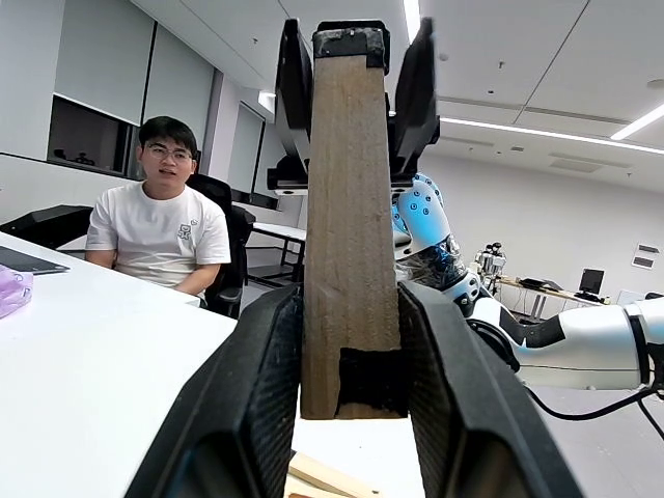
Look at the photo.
> What distance separates pixel 130,393 from the camera? I need it in mm. Format: JSON
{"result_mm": 451}
> What distance separates pixel 305,83 from the camera? I need it in mm. Format: JSON
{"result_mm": 134}
> What distance separates pixel 141,289 from the camera? I need it in mm. Format: JSON
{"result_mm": 849}
> What distance separates pixel 352,289 from the camera? I need it in mm. Format: JSON
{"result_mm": 89}
